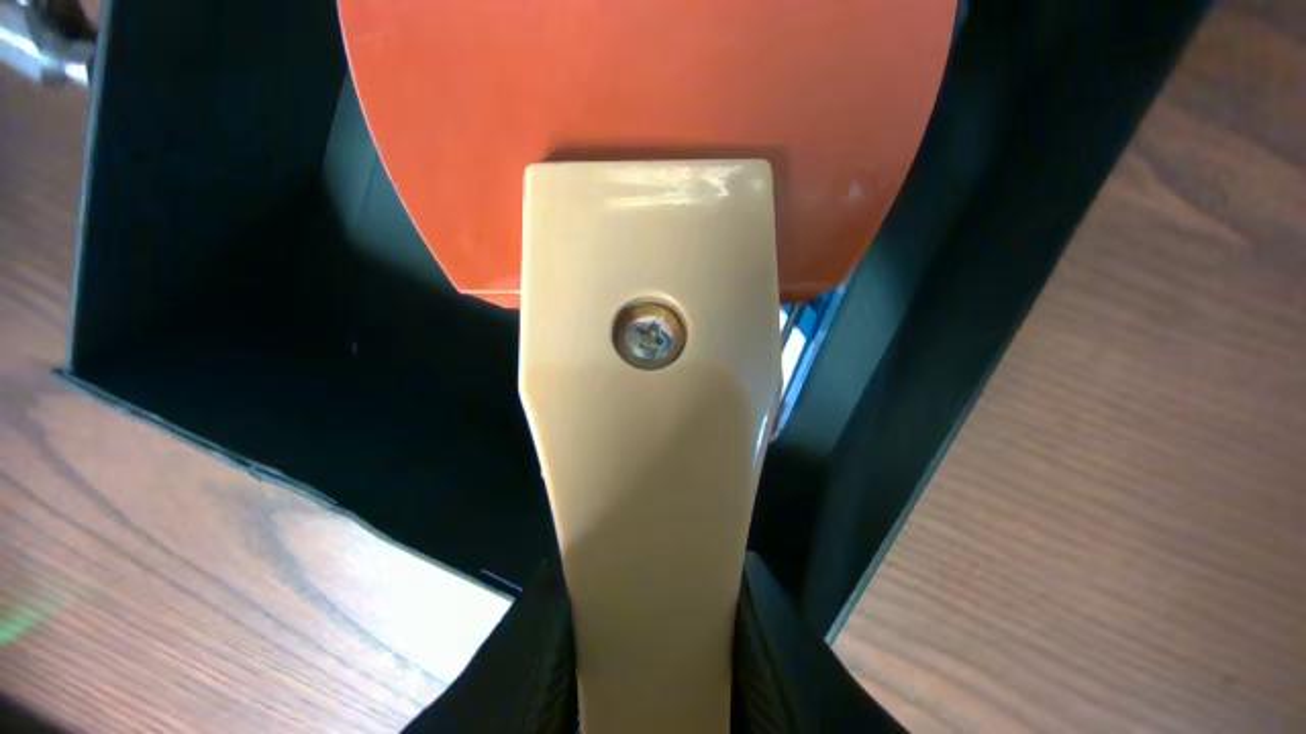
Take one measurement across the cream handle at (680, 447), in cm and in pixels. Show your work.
True size ≈ 2.6 cm
Opposite edges: (537, 447), (764, 447)
Apparent size = 764 - 537 = 227 px
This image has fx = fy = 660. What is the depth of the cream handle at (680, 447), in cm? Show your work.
Distance = focal length × true size / apparent size = 660 × 2.6 / 227 = 7.6 cm
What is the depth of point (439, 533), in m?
0.168
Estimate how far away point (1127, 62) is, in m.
0.129
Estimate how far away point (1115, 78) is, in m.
0.132
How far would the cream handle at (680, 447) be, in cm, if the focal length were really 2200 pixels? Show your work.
Distance = focal length × true size / apparent size = 2200 × 2.6 / 227 = 25.2 cm
